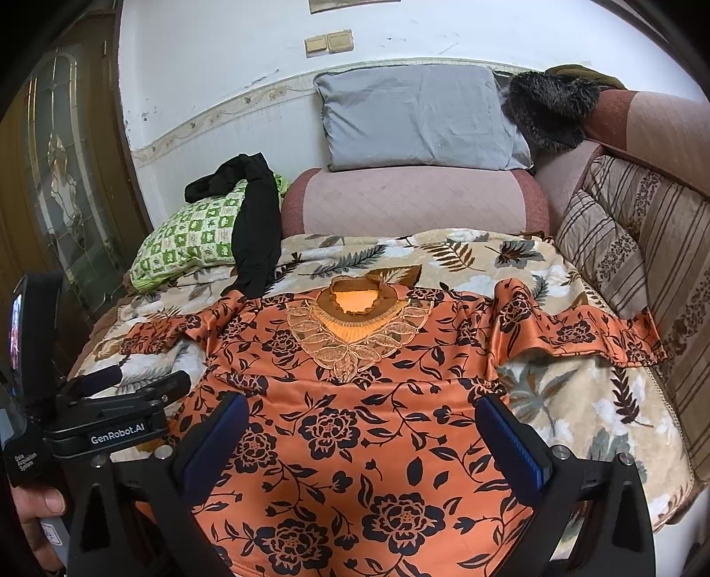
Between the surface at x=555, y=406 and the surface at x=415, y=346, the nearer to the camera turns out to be the surface at x=555, y=406.
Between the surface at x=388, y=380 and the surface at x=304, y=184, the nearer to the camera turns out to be the surface at x=388, y=380.
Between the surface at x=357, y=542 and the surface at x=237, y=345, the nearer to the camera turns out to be the surface at x=357, y=542.
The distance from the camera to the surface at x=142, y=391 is 12 cm.
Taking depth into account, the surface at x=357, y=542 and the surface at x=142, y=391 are 23 cm apart.
